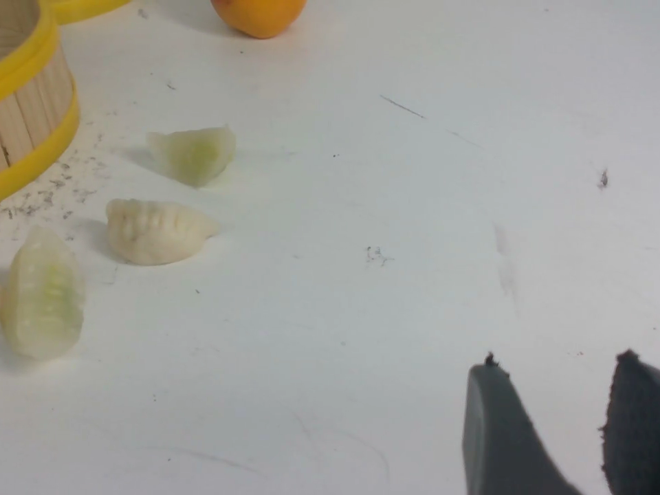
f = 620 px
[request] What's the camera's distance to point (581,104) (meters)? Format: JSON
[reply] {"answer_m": 0.424}
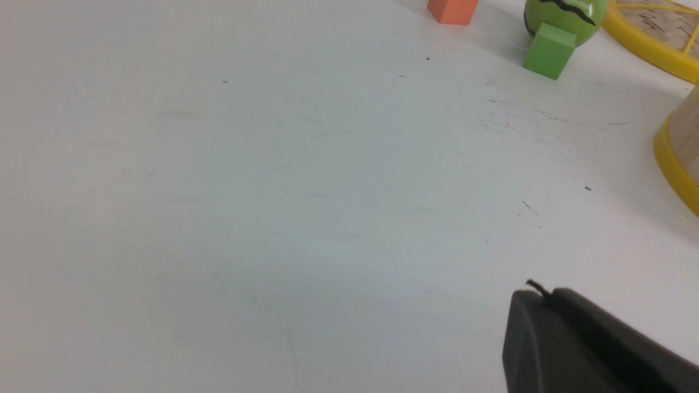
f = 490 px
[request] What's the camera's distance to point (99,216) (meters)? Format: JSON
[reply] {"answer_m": 0.250}
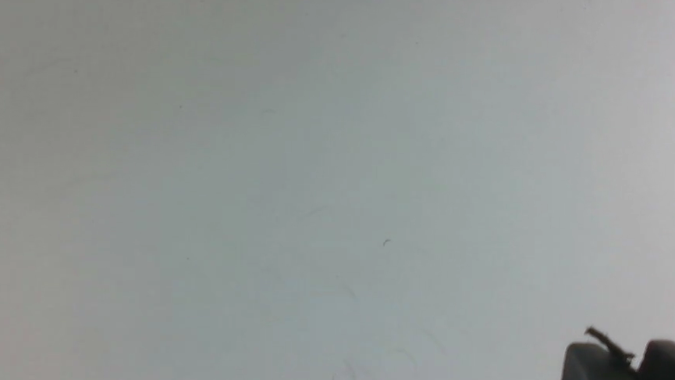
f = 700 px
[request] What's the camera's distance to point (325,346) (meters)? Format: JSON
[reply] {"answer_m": 0.319}
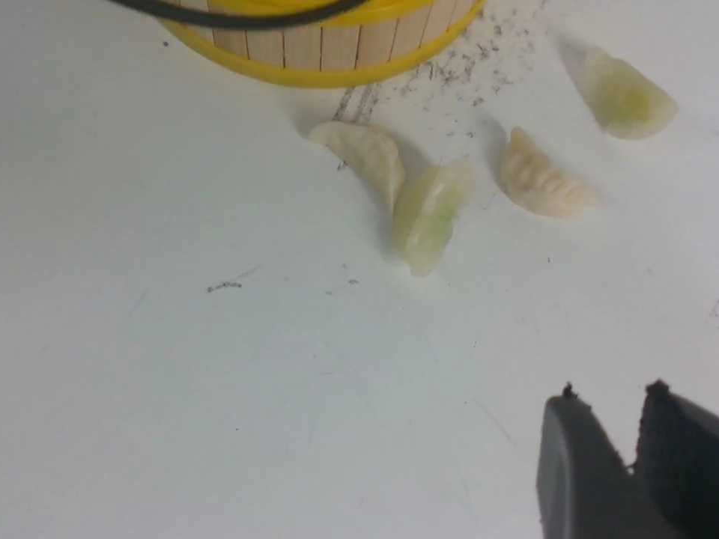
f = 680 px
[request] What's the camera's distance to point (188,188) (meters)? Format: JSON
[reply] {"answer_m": 0.355}
